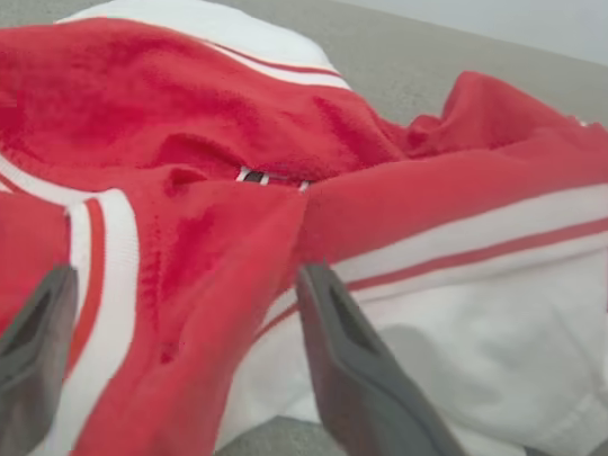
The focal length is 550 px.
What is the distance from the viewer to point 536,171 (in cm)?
16.7

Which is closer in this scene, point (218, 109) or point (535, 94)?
point (218, 109)

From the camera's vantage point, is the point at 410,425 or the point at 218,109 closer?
the point at 410,425

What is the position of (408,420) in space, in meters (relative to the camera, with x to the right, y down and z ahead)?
(0.014, 0.026, 0.077)

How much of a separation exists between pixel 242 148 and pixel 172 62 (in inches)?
1.68

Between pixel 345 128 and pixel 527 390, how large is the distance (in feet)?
0.335

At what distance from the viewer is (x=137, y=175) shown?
0.526 feet

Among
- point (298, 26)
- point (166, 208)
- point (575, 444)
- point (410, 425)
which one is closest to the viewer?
point (410, 425)

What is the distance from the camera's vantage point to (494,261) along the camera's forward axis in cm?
16.0

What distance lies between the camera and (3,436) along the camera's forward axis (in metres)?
0.065

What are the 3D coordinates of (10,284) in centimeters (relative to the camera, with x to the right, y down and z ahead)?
(-8.2, 1.6, 14.1)

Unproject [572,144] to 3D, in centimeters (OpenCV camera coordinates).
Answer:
(7.8, -2.4, 18.4)

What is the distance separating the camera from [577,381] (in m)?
0.164

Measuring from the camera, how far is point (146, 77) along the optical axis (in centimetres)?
19.8

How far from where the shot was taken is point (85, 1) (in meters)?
0.289

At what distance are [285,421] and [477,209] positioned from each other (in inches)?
3.05

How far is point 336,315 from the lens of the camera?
9.6cm

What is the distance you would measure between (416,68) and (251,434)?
262mm

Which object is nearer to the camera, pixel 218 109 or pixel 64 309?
pixel 64 309

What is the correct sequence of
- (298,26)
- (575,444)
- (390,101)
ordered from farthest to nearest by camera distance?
(298,26) → (390,101) → (575,444)

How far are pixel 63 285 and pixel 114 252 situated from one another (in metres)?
0.040

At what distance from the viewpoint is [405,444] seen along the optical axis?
74 mm

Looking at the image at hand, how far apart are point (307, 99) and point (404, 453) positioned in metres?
0.161
